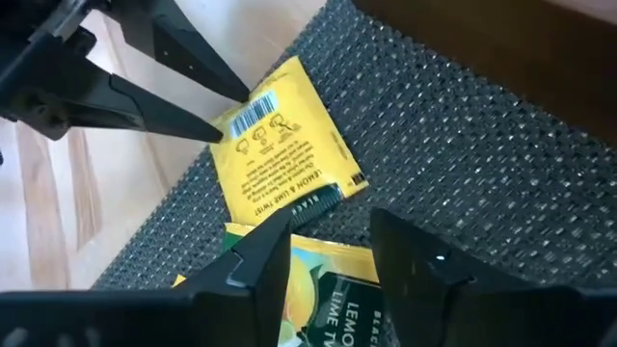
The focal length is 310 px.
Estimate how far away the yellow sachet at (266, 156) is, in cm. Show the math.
Physical span ≈ 6.4 cm
Edge pixels: (220, 183), (332, 120)
Span in pixels = √((332 − 220)² + (183 − 120)²) = 129 px
Distance from the camera = focal length × physical span / span in pixels = 310 × 6.4 / 129 = 15.4 cm
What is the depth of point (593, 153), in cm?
9.7
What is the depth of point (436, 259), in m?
0.070
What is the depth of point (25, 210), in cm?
25.5
